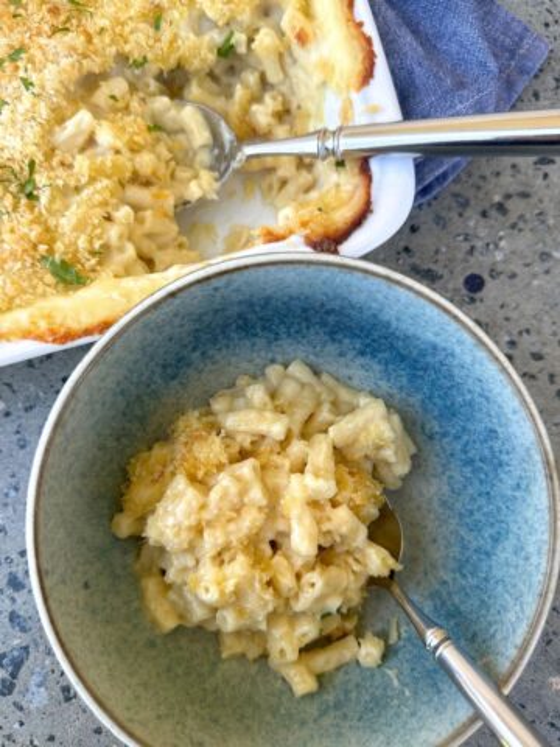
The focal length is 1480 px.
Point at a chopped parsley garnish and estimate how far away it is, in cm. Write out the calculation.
Pixel: (63, 271)
Endpoints: (41, 257), (84, 284)
Span in pixels = √((84 - 41)² + (284 - 257)²) = 51 px
Actual span ≈ 1.9 cm
Depth = focal length · actual span / span in pixels = 1480 · 1.9 / 51 = 55.1 cm
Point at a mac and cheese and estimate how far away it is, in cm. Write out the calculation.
Pixel: (268, 520)
Endpoints: (240, 654), (305, 364)
Span in pixels = √((305 - 240)² + (654 - 364)²) = 297 px
Actual span ≈ 10.6 cm
Depth = focal length · actual span / span in pixels = 1480 · 10.6 / 297 = 52.8 cm
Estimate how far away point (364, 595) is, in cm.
54.7
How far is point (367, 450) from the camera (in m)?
0.542
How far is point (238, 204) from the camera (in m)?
0.620
